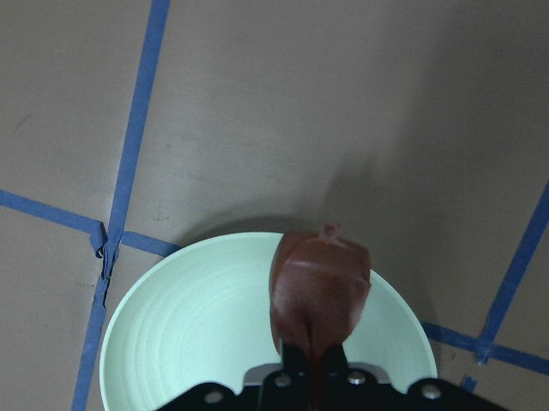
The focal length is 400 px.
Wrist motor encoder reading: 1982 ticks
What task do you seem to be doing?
Moving an object to or from a plate

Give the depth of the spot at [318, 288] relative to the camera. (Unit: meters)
It's roughly 0.151 meters from the lens.

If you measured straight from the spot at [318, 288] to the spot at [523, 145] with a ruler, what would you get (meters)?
Around 0.152 meters, point to point.

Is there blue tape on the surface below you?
Yes

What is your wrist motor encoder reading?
My wrist motor encoder reads 1982 ticks.

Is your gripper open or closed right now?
Closed on an object

